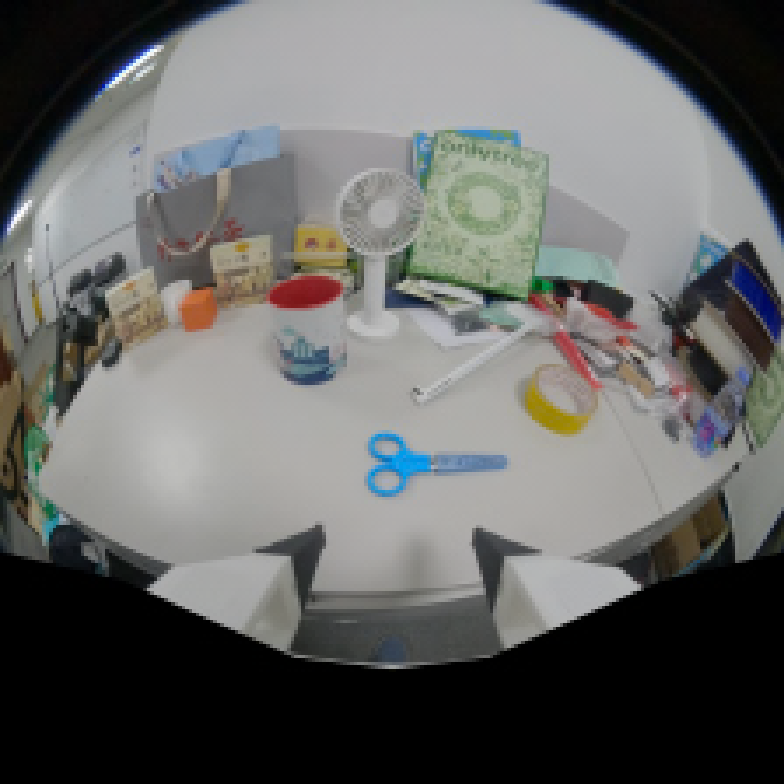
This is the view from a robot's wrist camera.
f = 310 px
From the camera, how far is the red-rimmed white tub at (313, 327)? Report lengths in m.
0.277 m

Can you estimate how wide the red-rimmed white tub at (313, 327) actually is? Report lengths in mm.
66 mm

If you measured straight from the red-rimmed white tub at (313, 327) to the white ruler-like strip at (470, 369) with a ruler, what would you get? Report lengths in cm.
17.8 cm

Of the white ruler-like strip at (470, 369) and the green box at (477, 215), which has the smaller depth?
the white ruler-like strip

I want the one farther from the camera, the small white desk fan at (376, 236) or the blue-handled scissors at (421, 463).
the small white desk fan

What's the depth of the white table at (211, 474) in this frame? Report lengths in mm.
238 mm

